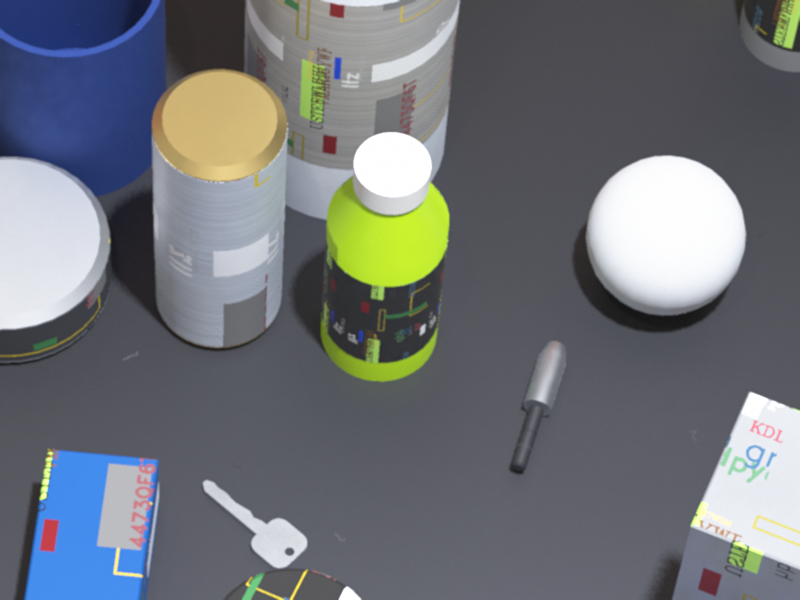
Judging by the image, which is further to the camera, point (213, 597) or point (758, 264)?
point (758, 264)

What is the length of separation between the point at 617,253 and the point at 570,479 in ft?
0.313

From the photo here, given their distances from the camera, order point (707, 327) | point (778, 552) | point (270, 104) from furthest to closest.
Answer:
point (707, 327) > point (270, 104) > point (778, 552)

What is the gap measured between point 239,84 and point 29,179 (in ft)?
0.438

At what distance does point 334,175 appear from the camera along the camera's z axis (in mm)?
1465

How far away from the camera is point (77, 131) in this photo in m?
1.451

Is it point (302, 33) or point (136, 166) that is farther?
point (136, 166)

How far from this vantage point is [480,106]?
153.0 centimetres

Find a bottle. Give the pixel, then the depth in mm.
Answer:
(384, 262), 1377 mm

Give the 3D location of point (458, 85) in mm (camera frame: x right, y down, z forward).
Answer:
(26, -95, 1535)

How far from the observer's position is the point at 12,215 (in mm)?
1447

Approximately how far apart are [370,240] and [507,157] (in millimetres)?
160

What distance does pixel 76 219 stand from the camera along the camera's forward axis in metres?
1.447

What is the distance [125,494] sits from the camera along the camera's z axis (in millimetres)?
1376

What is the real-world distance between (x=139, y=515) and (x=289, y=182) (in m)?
0.183

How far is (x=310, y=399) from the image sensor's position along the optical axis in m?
1.447

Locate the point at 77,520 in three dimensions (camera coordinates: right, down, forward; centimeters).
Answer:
(-12.7, 8.7, 136.9)

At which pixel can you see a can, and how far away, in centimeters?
(219,206), 136.2 centimeters

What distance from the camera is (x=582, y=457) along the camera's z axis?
1.439 m
